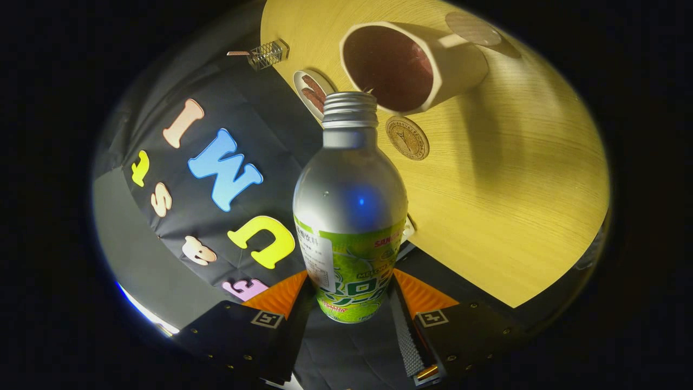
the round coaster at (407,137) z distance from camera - 27 cm.
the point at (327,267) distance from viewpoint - 9 cm.
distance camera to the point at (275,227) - 74 cm.
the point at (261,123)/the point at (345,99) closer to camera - The point at (345,99).
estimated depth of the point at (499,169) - 16 cm.
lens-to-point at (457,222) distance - 33 cm.
